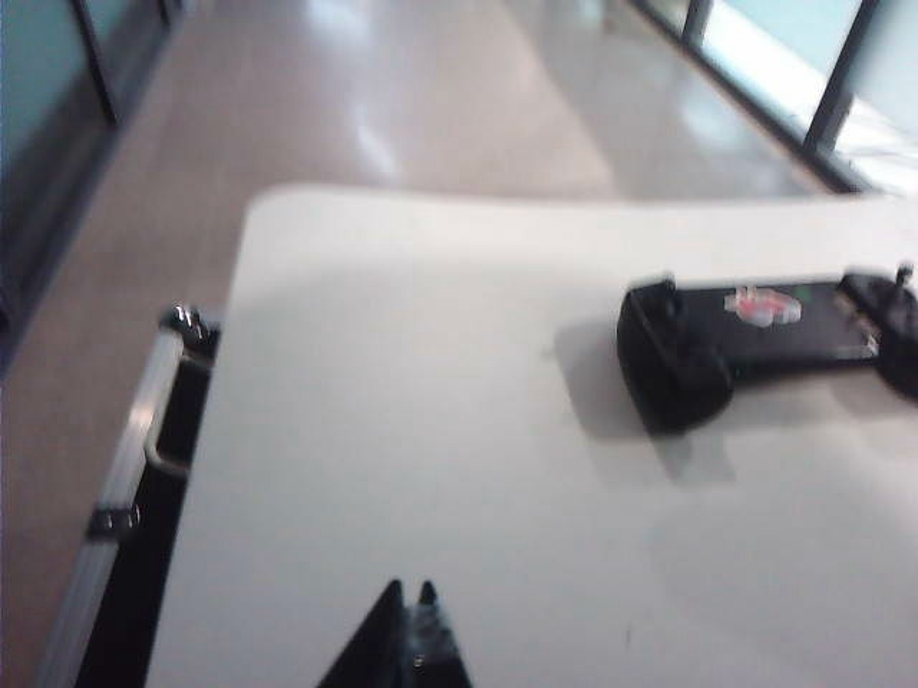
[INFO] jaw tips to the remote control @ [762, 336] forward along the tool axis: 31 centimeters
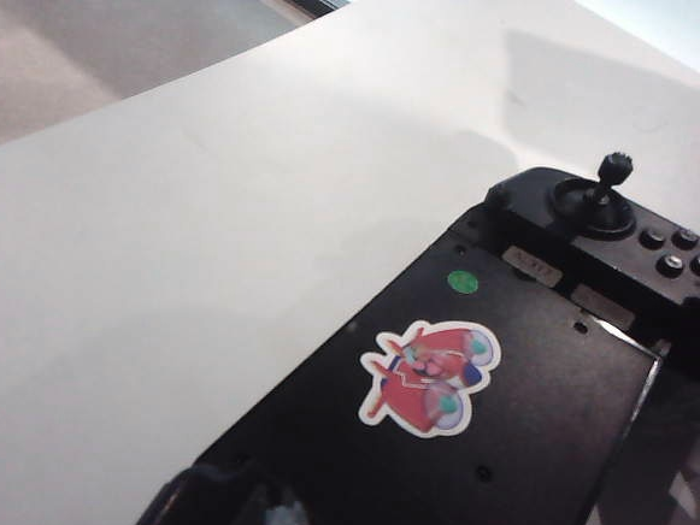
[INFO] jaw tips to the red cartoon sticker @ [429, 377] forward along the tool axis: 6 centimeters
